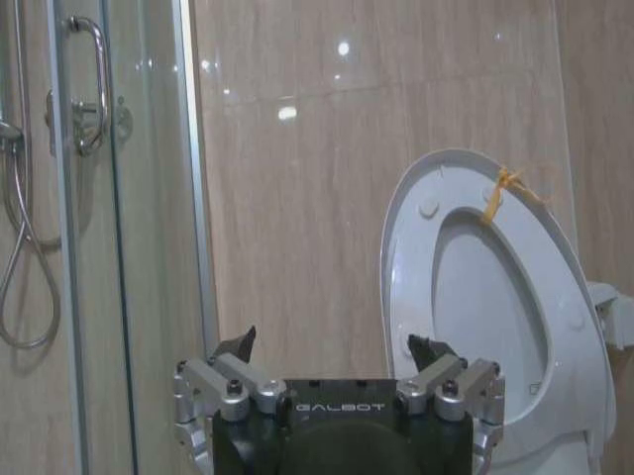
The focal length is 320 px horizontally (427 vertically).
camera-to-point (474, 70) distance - 960 millimetres
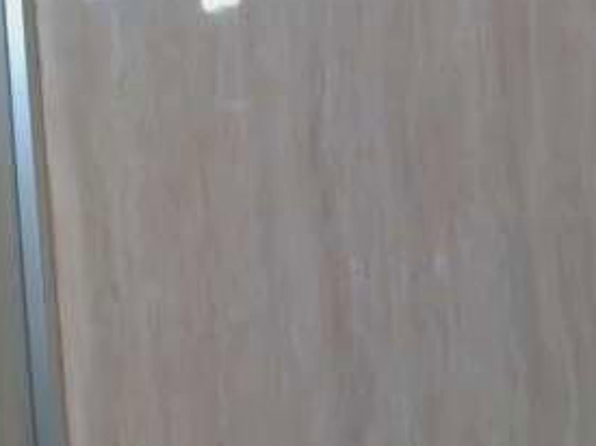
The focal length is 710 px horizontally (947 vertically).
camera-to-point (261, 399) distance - 890 millimetres
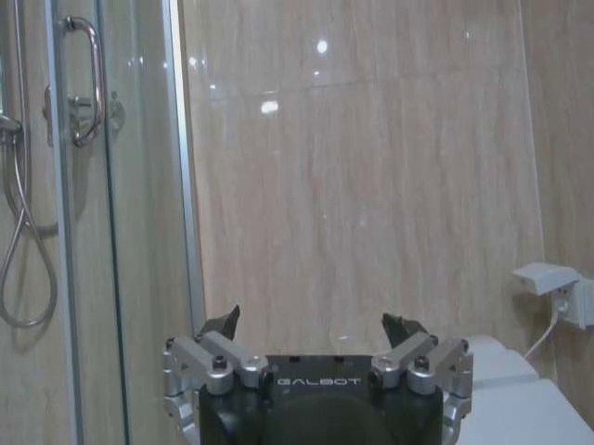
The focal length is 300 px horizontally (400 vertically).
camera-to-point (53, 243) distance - 872 millimetres
